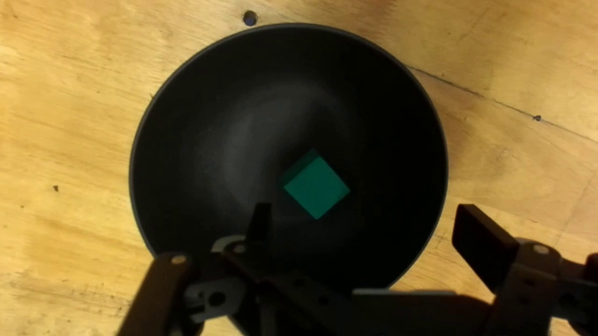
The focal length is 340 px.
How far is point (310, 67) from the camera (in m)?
0.207
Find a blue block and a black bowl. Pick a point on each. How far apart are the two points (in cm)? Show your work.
Blue block: pixel (317, 188), depth: about 22.2 cm
Black bowl: pixel (186, 130), depth: about 20.5 cm
Offset across the image: about 8.7 cm
Depth offset = 22.2 - 20.5 = 1.7 cm
Total distance = sqrt(offset across the image^2 + depth offset^2) = sqrt(8.7^2 + 1.7^2) = 8.9 cm
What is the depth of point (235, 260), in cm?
10.8
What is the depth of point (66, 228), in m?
0.250
